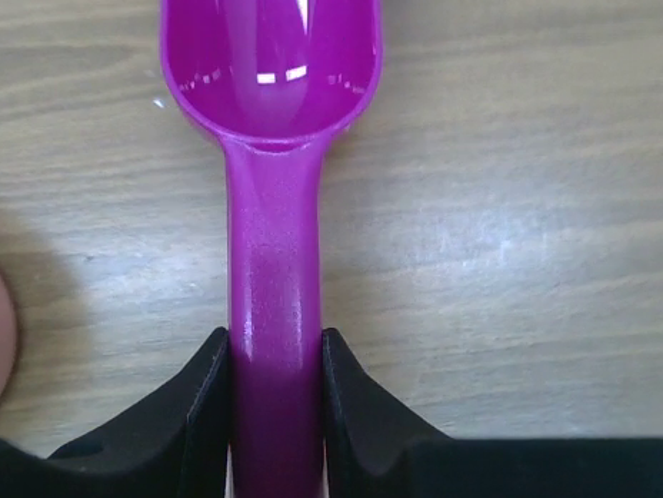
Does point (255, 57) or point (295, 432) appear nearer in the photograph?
point (295, 432)

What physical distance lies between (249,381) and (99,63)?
13.3 centimetres

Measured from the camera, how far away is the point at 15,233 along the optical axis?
0.619 ft

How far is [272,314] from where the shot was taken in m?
0.124

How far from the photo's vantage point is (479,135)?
0.185 meters

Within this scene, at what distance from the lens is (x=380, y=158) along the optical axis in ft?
0.608

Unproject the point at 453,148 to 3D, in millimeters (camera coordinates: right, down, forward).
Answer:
(39, -32, 185)

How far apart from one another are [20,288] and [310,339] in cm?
12.0

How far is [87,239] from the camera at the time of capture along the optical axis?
0.187 m

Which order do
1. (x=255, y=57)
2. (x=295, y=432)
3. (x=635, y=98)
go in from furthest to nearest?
(x=635, y=98) → (x=255, y=57) → (x=295, y=432)

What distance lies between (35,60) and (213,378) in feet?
0.492

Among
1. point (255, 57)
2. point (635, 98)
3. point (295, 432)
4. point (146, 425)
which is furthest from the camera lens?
point (635, 98)

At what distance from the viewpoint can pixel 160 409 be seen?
91 mm

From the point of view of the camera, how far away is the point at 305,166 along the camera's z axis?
0.131 meters

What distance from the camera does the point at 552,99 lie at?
7.27 inches

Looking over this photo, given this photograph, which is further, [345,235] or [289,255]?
[345,235]

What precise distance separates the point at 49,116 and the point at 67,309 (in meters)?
0.068

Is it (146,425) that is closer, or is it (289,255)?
(146,425)

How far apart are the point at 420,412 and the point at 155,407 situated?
106 mm

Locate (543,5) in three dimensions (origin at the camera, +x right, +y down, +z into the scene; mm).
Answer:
(69, -79, 187)

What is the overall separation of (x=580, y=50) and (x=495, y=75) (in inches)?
1.11

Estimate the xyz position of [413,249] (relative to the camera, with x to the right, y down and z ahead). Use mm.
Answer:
(26, 0, 182)

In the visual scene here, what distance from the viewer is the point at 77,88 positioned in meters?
0.192
